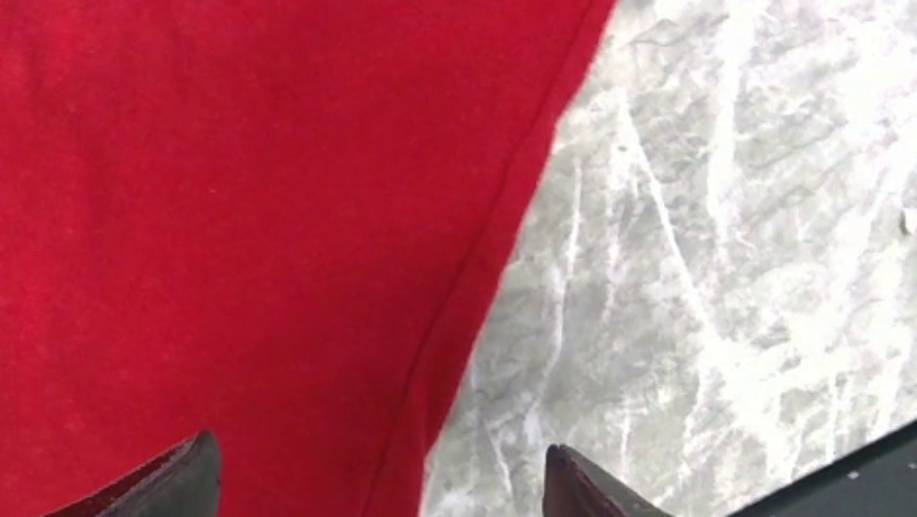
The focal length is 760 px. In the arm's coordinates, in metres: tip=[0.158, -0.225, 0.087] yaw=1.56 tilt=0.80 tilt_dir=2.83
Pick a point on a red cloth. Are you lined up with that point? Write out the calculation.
Red cloth: at (154, 170)
Spot straight below the gripper: (314, 398)
Gap right in the picture ≈ -0.043 m
Gap up in the picture ≈ 0.063 m
Picture right, in the arm's axes = (cos(yaw), sin(yaw)) = (cos(1.56), sin(1.56)) = (0.011, 1.000)
Picture up, in the arm's axes = (-sin(yaw), cos(yaw)) = (-1.000, 0.011)
Move = gap right × picture right + gap up × picture up = -0.043 × (0.011, 1.000) + 0.063 × (-1.000, 0.011) = (-0.063, -0.042) m
Target = tip + move = (0.158, -0.225) + (-0.063, -0.042) = (0.095, -0.267) m
Length of the move = √((-0.063)² + (-0.042)²) = 0.076 m
Lined up (within 0.02 m)? 0.076 ≥ 0.02, so no
